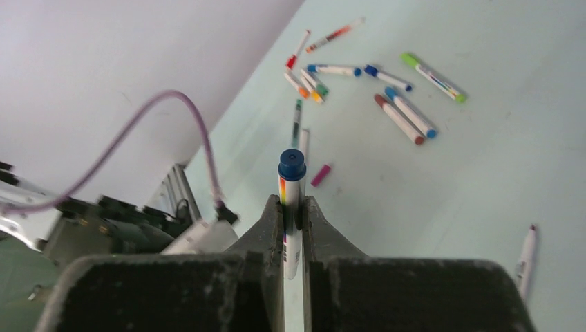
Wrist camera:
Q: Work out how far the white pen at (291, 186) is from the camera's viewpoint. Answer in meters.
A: 0.111 m
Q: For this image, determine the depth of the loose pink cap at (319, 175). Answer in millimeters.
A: 488 mm
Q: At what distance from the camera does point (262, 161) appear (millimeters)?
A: 623 mm
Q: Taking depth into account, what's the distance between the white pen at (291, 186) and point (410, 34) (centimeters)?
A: 48.2 cm
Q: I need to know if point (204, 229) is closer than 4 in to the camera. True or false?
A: false
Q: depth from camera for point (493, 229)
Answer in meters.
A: 0.305 m
